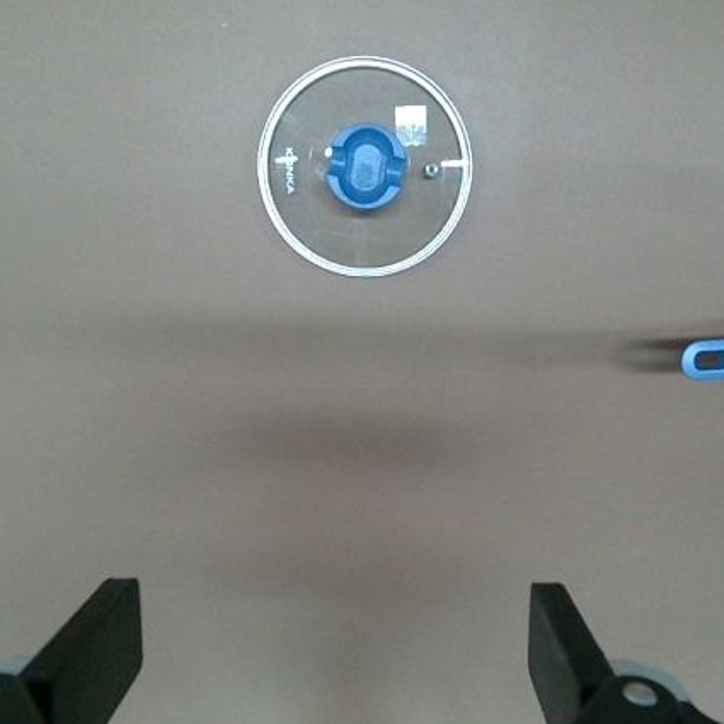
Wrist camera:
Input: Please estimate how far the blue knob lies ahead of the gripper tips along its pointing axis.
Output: Roughly 33.9 centimeters.
